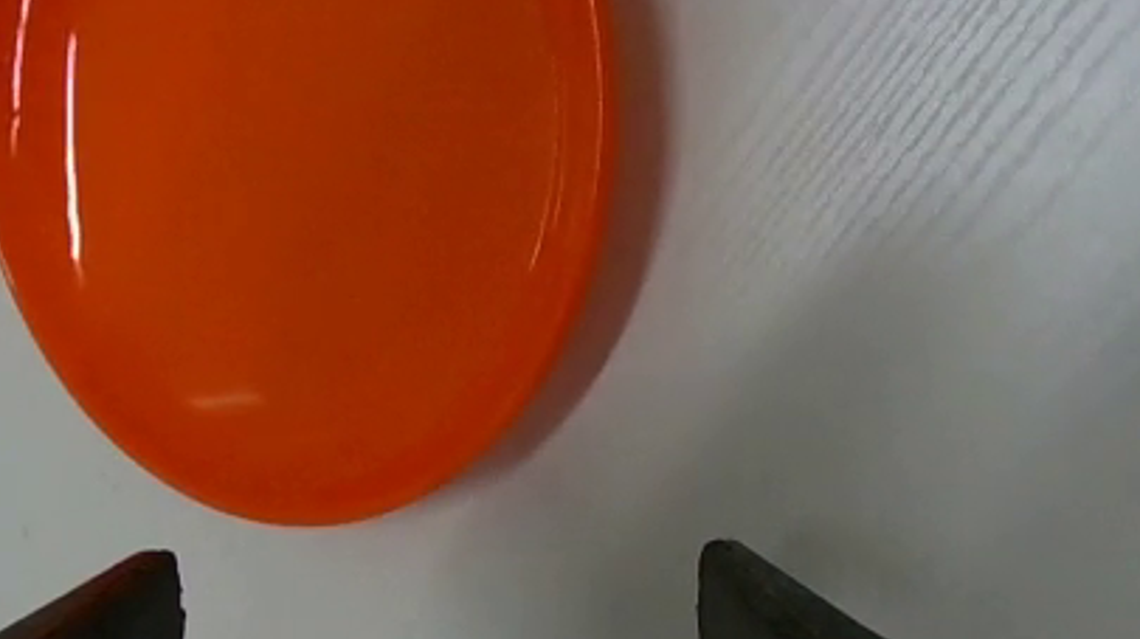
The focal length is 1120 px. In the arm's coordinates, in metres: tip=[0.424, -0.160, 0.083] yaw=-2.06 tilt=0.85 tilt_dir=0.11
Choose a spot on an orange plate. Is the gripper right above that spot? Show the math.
Orange plate: at (288, 29)
Spot straight below the gripper: (613, 483)
Error right in the picture ≈ -0.060 m
Error up in the picture ≈ 0.078 m
Picture right, in the arm's axes = (cos(yaw), sin(yaw)) = (cos(-2.06), sin(-2.06)) = (-0.470, -0.883)
Picture up, in the arm's axes = (-sin(yaw), cos(yaw)) = (0.883, -0.470)
Move = error right × picture right + error up × picture up = -0.060 × (-0.470, -0.883) + 0.078 × (0.883, -0.470) = (0.097, 0.016) m
New position = tip + move = (0.424, -0.160) + (0.097, 0.016) = (0.521, -0.144) m
Distance to move = √(0.097² + 0.016²) = 0.098 m
Lined up (within 0.02 m)? 0.098 ≥ 0.02, so no
